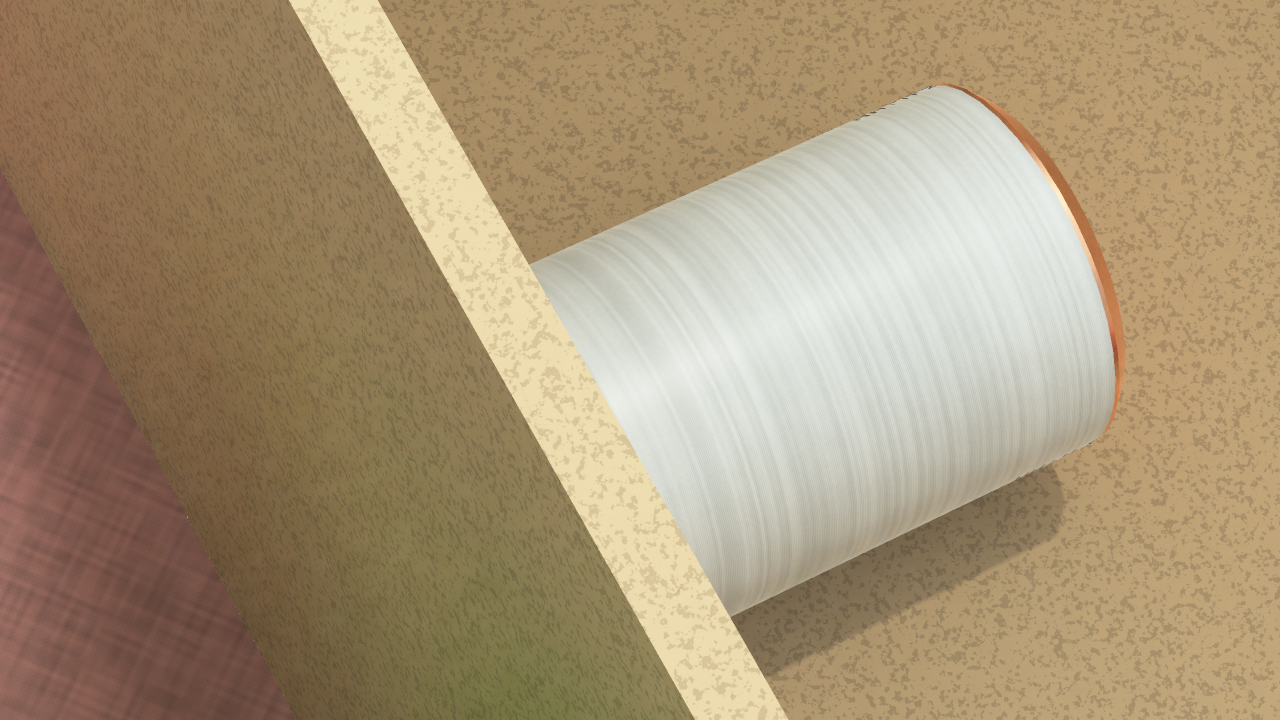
Operator: How far away does the can at pixel 849,336 sit from the point where this was shot?
a) 144 cm b) 82 cm c) 46 cm d) 253 cm
Robot: b) 82 cm
Operator: depth from camera for point 1274,631
a) 58 cm b) 89 cm c) 134 cm d) 39 cm
Robot: b) 89 cm
Operator: How far from the camera would you say point 807,559 is?
a) 83 cm b) 134 cm
Robot: a) 83 cm
Operator: Which is nearer to the camera, would you say: point 885,44 or point 573,513?
a) point 885,44 b) point 573,513
Robot: b) point 573,513
